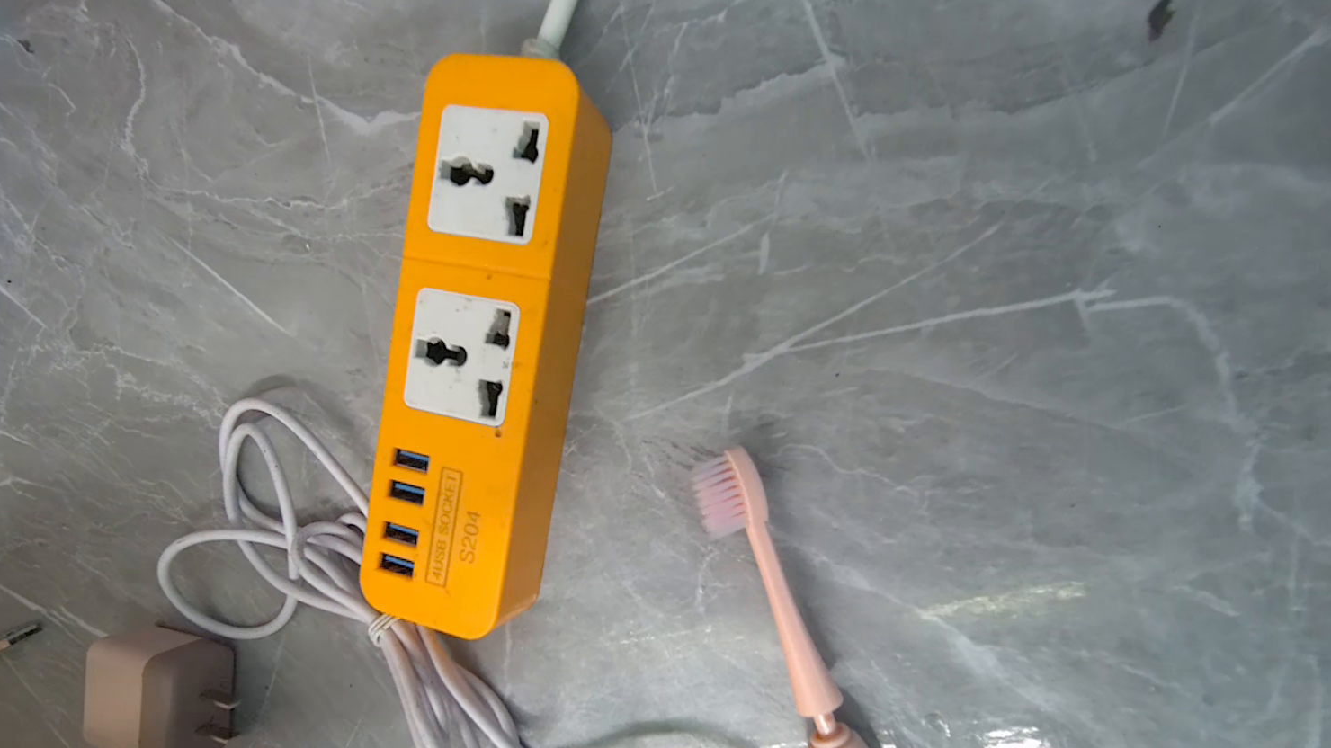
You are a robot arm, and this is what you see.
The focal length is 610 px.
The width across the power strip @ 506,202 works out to 0.056 metres.
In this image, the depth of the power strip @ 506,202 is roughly 0.175 metres.
